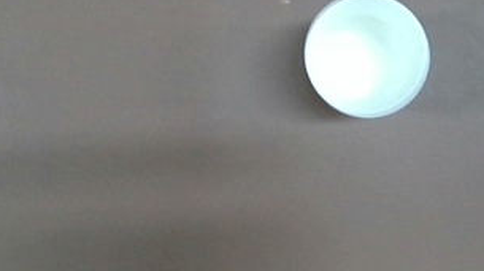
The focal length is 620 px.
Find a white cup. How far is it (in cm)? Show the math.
Pixel: (367, 46)
Endpoints: (322, 10), (412, 100)
Apparent size = √((412 − 322)² + (100 − 10)²) = 127 px
True size ≈ 8.8 cm
Distance = focal length × true size / apparent size = 620 × 8.8 / 127 = 43.0 cm
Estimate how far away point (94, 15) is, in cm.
47.4
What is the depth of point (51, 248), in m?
0.47
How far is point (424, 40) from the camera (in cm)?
39.0
